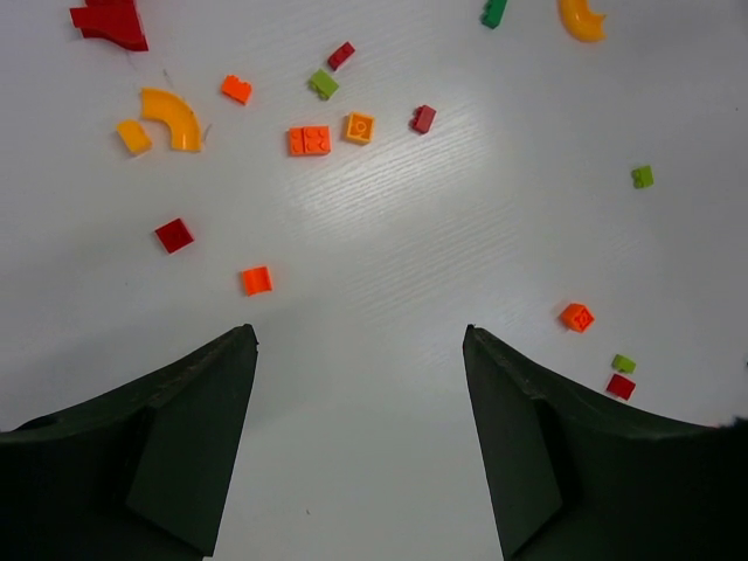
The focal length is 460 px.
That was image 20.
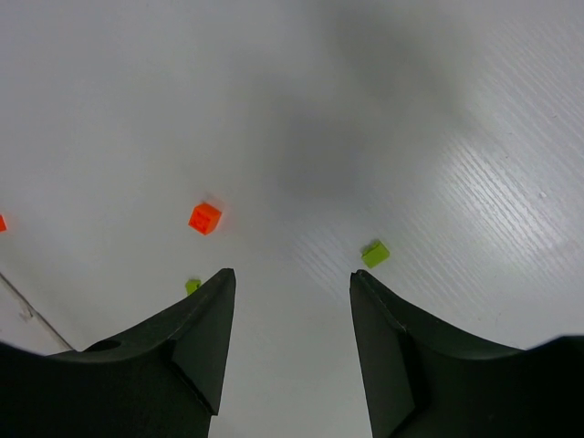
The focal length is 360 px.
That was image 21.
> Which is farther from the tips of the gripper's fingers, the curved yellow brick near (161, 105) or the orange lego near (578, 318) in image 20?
orange lego
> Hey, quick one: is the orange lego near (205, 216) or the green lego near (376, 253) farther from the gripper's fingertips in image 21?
orange lego
